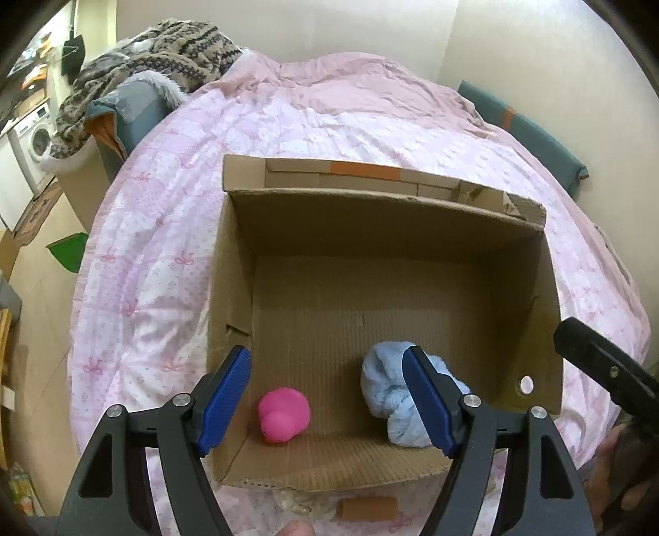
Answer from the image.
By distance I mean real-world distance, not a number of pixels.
dist the spot at pixel 123,268 to the spot at pixel 384,247 - 298 mm
dist the spot at pixel 272,465 to the spot at pixel 340,154 - 524 mm
dist the spot at pixel 329,351 to the spot at pixel 299,276 - 77 mm
nearer item, the spot at pixel 233,476 vs the spot at pixel 123,268 - the spot at pixel 233,476
farther item, the spot at pixel 272,465 vs the spot at pixel 329,351 - the spot at pixel 329,351
the spot at pixel 384,247 camera distance - 233 mm
